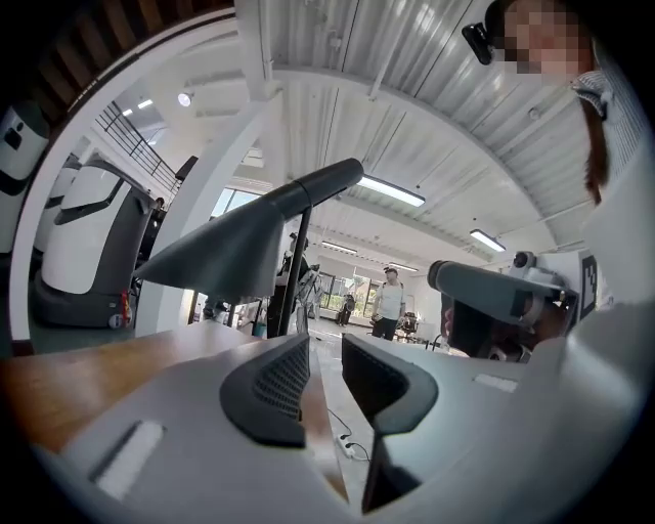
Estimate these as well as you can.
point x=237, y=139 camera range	99.5 centimetres
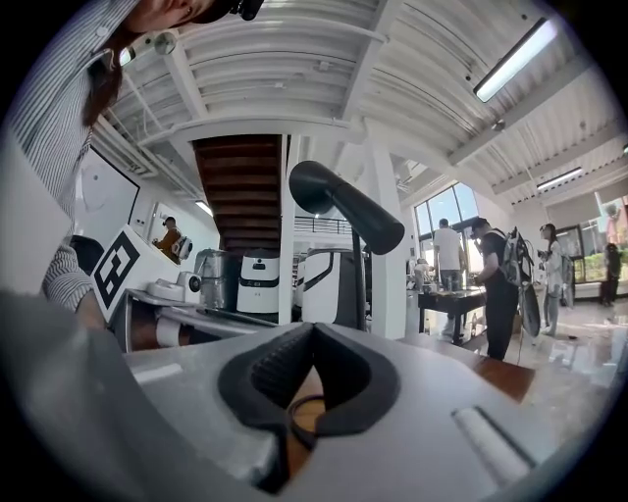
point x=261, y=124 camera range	132.5 centimetres
